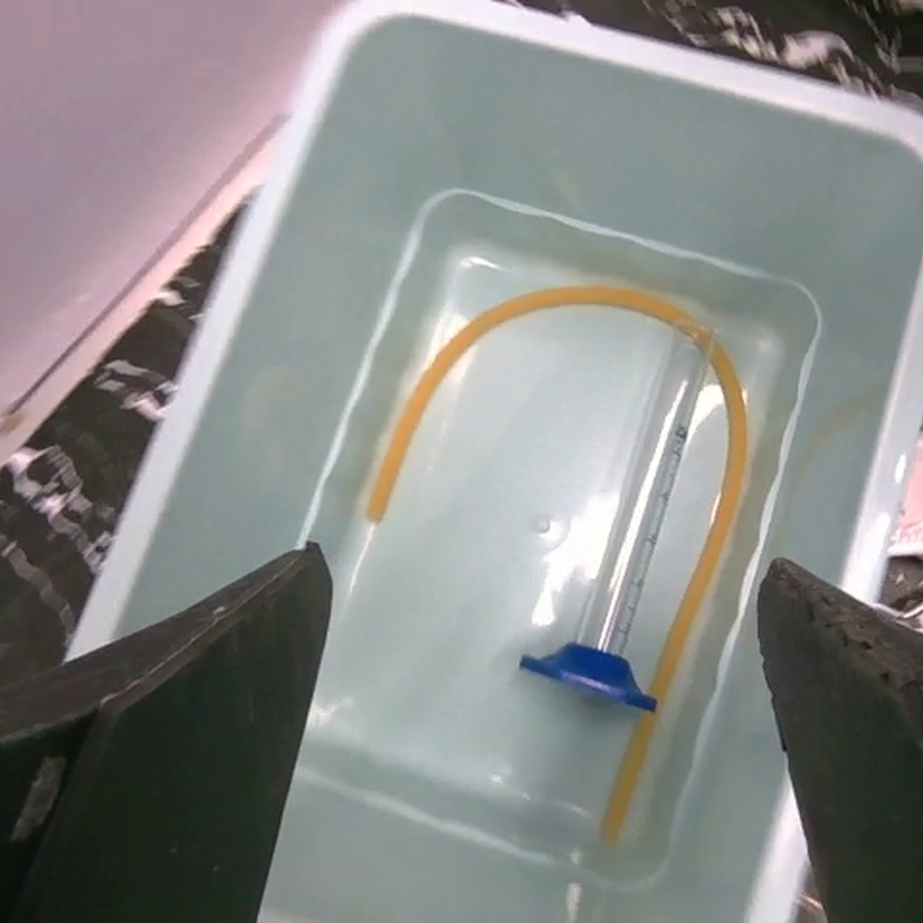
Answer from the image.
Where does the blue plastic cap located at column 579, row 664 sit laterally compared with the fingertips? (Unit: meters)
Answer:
0.014 meters to the right
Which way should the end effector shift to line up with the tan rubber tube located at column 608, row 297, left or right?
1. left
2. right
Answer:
2. right
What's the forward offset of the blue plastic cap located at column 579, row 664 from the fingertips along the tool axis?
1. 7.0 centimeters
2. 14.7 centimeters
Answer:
1. 7.0 centimeters
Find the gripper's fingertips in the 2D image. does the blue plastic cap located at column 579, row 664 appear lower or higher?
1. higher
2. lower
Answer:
2. lower
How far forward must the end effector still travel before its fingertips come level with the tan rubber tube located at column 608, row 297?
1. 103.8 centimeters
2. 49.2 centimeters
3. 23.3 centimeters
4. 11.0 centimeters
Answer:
3. 23.3 centimeters
